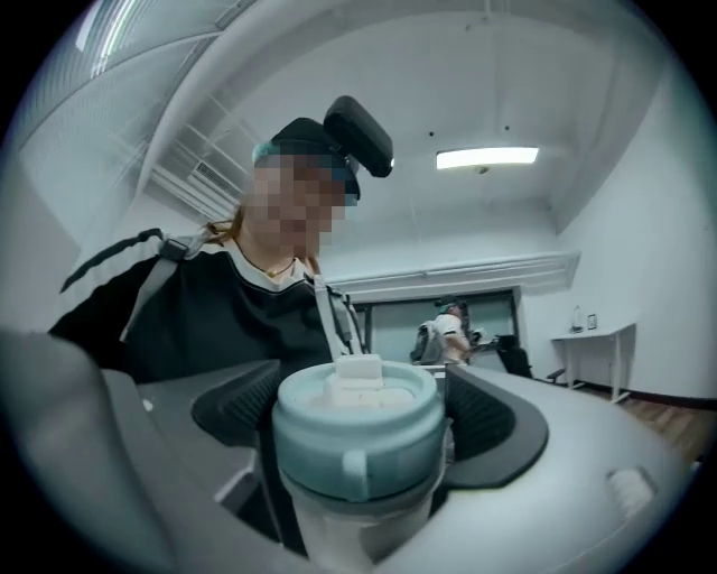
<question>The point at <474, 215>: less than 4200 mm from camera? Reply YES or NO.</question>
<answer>YES</answer>
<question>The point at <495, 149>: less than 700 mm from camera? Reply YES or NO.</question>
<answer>NO</answer>
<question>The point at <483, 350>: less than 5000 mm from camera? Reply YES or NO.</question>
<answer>YES</answer>
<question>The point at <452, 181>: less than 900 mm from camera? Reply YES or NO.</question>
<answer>NO</answer>
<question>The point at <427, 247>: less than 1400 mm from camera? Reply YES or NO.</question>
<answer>NO</answer>
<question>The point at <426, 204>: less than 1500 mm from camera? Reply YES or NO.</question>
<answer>NO</answer>
